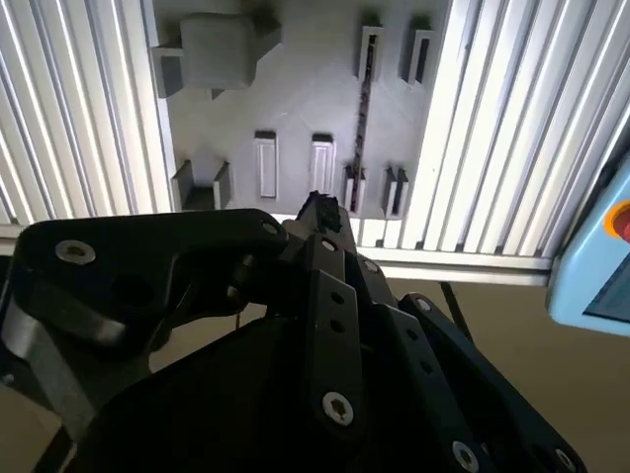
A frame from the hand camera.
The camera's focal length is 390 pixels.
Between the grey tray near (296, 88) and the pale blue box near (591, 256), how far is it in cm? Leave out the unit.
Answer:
29.8
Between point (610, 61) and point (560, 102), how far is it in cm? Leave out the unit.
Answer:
4.1
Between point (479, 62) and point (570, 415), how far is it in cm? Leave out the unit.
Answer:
194.1
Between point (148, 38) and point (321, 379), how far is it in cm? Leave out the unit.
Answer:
31.0
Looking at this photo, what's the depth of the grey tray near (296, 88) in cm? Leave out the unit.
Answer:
30.2
